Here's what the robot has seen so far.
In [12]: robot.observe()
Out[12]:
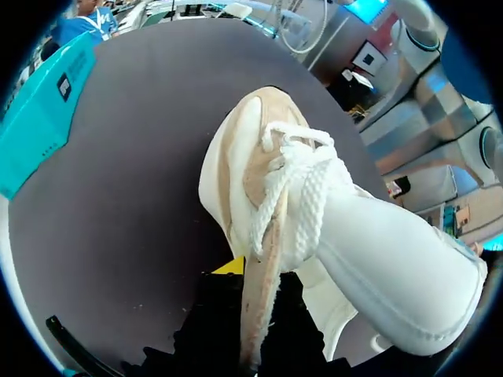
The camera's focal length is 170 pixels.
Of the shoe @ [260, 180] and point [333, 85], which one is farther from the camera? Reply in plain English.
For point [333, 85] versus the shoe @ [260, 180], the deeper object is point [333, 85].
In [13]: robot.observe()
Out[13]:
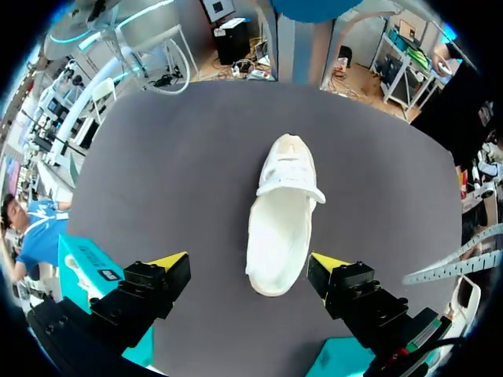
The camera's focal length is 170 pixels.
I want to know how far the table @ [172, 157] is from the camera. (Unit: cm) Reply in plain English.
The z-distance from the camera to the table @ [172, 157] is 38.9 centimeters.
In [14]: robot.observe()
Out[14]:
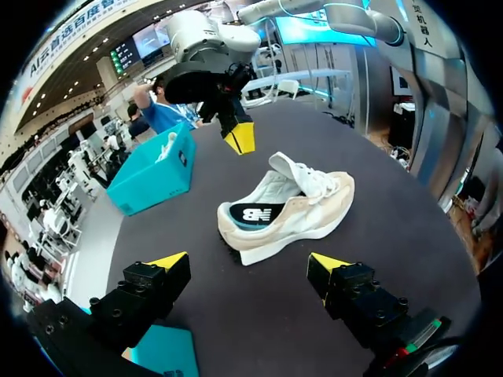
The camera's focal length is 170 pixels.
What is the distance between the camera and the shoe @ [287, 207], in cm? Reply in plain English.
The depth at the shoe @ [287, 207] is 23.6 centimeters.
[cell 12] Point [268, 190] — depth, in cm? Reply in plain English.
The distance from the camera to point [268, 190] comes out to 7.6 centimeters.
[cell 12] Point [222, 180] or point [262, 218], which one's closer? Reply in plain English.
Of point [262, 218] and point [222, 180], nearest the camera position is point [262, 218].
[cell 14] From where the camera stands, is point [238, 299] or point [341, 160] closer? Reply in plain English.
Out of point [238, 299] and point [341, 160], closest to the camera is point [238, 299].
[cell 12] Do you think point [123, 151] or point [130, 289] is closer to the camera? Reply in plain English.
Of point [123, 151] and point [130, 289], nearest the camera position is point [130, 289].
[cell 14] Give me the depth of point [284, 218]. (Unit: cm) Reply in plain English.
The depth of point [284, 218] is 24.1 centimeters.
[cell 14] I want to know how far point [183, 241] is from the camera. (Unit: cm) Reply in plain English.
Point [183, 241] lies at roughly 37.5 centimeters from the camera.
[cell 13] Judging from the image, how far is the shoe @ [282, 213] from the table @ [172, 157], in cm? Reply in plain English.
The direct distance between the shoe @ [282, 213] and the table @ [172, 157] works out to 31.6 centimeters.
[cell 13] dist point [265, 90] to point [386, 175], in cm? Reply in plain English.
The vector from point [265, 90] to point [386, 175] has a length of 40.5 centimeters.
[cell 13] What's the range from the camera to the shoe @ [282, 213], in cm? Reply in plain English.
The shoe @ [282, 213] sits 22.2 centimeters from the camera.
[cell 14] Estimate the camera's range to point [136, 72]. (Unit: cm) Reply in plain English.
The z-distance from the camera to point [136, 72] is 449.9 centimeters.
